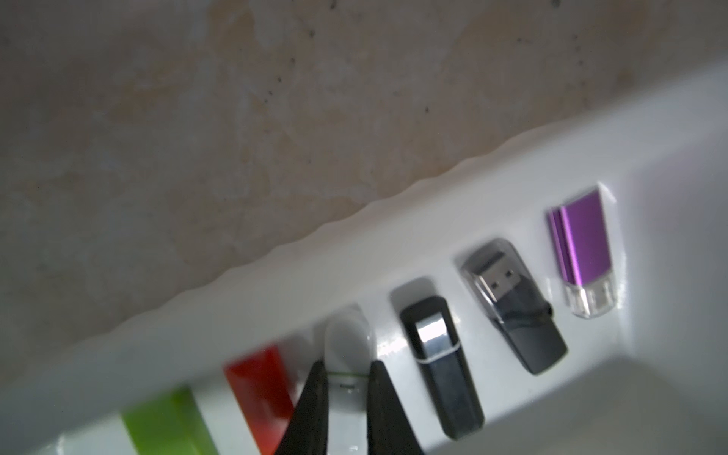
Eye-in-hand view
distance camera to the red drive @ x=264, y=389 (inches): 4
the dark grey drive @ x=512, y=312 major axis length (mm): 51
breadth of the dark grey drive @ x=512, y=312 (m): 0.02
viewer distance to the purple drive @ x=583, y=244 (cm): 9
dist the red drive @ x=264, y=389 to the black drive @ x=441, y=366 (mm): 63
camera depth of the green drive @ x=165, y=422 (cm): 9
